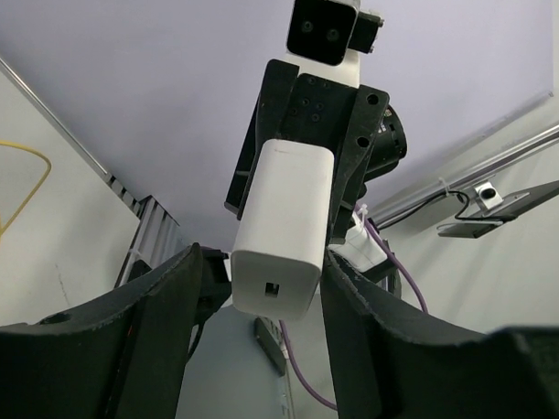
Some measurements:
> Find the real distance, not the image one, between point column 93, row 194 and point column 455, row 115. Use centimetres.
70.0 cm
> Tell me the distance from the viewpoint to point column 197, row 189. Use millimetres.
728 mm
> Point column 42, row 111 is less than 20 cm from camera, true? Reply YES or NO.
NO
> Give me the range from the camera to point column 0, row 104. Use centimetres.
47.3 cm
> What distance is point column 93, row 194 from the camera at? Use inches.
22.2 in
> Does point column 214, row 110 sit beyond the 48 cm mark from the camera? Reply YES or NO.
YES
